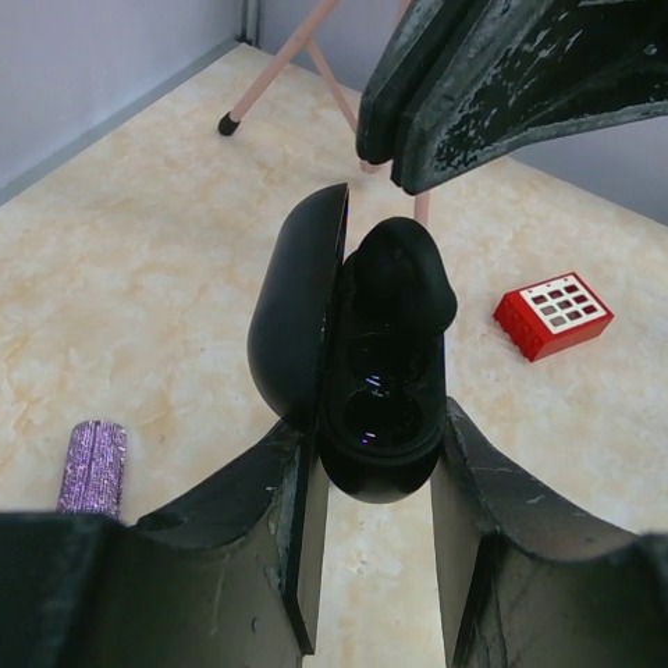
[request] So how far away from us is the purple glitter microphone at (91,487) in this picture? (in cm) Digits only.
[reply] 37.9
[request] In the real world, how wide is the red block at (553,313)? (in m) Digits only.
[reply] 0.069
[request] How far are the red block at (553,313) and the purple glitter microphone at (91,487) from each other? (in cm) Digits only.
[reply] 41.8
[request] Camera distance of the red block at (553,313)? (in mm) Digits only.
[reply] 576
